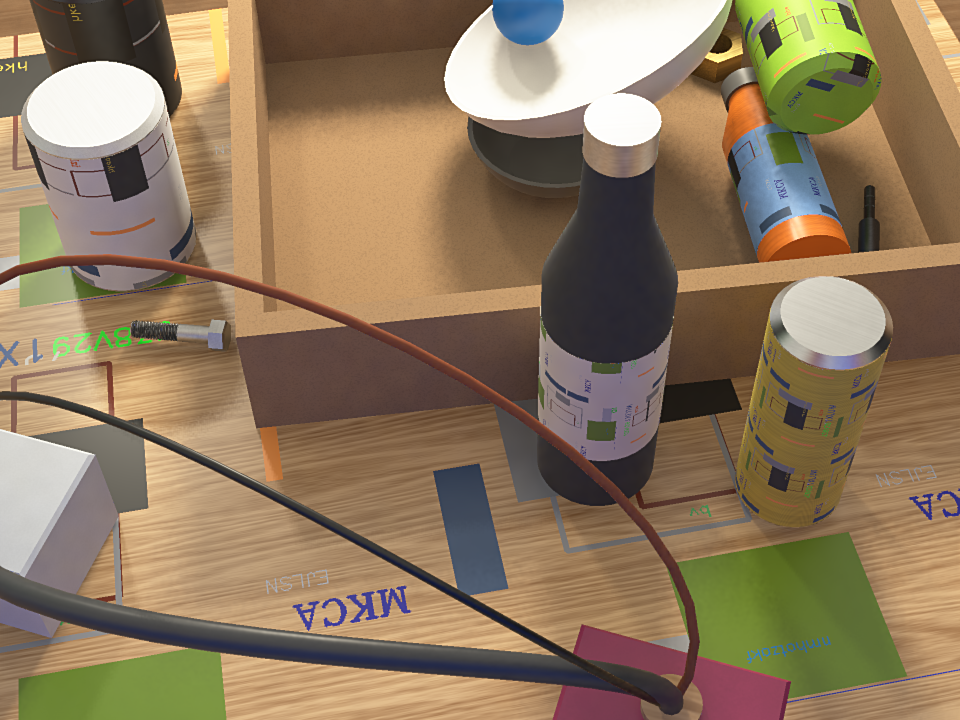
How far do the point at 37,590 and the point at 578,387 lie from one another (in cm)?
25.0

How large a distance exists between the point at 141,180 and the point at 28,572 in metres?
0.222

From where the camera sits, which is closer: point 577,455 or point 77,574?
point 577,455

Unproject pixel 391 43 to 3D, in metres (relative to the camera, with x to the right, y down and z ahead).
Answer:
(-0.057, -0.203, 0.948)

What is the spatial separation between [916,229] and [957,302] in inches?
3.94

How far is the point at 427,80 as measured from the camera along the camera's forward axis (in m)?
0.937

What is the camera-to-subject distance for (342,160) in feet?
2.929

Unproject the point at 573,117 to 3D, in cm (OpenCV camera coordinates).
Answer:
(4.9, -12.7, 77.8)

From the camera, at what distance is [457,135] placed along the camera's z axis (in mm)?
905

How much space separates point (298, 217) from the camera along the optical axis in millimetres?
864

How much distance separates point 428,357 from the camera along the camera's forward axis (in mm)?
577

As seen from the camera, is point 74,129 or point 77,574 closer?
point 77,574

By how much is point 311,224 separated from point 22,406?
0.193 m

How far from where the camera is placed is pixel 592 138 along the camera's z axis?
57.4cm

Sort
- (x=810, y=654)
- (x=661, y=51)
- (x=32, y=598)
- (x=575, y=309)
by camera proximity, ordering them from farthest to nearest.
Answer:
(x=661, y=51) > (x=810, y=654) > (x=575, y=309) > (x=32, y=598)

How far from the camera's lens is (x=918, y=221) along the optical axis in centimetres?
85.5

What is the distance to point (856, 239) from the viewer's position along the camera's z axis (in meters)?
0.847

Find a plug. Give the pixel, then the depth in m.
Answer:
(869, 224), 0.838 m
